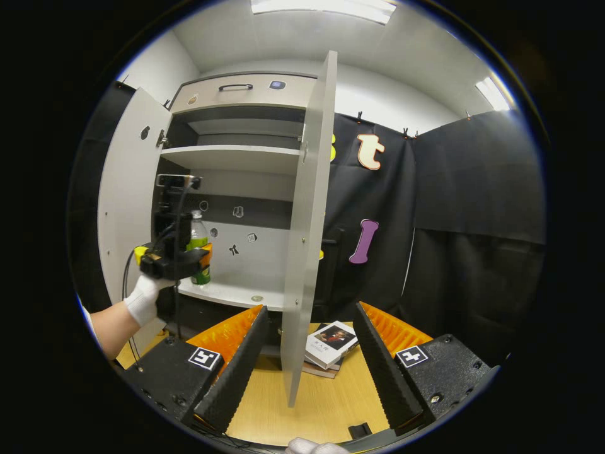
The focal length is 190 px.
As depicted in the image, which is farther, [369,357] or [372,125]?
[372,125]

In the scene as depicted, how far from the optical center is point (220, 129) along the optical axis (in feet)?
1.962

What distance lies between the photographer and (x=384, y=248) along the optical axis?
106.6 centimetres

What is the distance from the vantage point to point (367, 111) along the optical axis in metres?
0.981

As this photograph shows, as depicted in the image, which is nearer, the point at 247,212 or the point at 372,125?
the point at 247,212

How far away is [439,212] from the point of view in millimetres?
861

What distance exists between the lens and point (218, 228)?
2.251ft

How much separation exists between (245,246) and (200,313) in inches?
14.88

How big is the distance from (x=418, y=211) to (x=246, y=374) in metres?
1.227

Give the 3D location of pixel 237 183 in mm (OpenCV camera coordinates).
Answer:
(-248, -194, 683)

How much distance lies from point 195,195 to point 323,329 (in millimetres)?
792

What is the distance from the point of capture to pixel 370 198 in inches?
40.40

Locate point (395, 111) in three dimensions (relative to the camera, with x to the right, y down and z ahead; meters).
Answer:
(0.671, -0.992, 0.991)

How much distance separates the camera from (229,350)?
0.078 meters

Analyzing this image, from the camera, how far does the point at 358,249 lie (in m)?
1.055

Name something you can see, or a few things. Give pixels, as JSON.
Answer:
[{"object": "light wooden table", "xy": [317, 403]}]

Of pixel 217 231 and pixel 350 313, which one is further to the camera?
pixel 350 313

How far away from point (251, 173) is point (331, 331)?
2.486 ft
